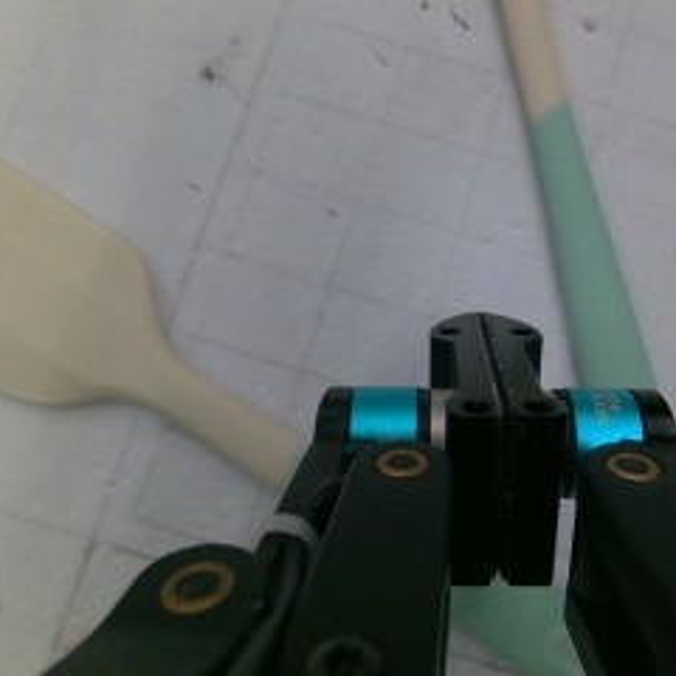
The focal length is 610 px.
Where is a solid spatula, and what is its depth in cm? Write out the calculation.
Pixel: (4, 316)
Edges: (50, 404), (140, 261)
Size in the image = √((140 − 50)² + (404 − 261)²) = 169 px
Real size ≈ 3.6 cm
Depth = focal length × real size / size in the image = 610 × 3.6 / 169 = 13.0 cm
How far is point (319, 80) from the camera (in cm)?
14.0
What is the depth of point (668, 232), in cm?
13.6
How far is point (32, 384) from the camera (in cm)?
13.0
